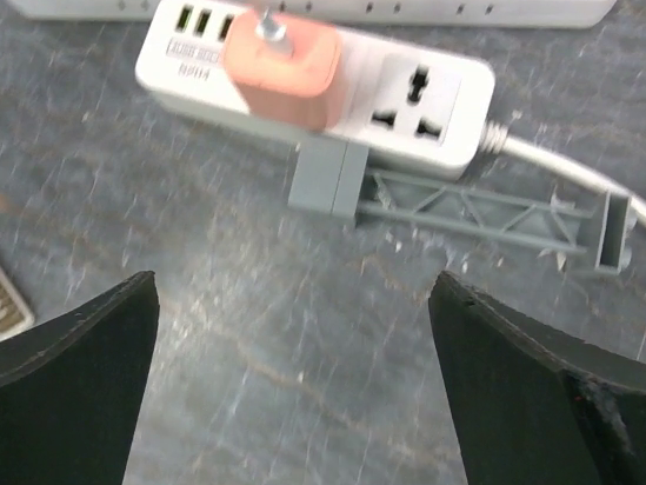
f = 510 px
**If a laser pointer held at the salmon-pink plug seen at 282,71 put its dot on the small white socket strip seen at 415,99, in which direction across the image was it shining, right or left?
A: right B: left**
A

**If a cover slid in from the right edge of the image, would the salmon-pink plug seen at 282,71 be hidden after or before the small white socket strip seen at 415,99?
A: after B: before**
A

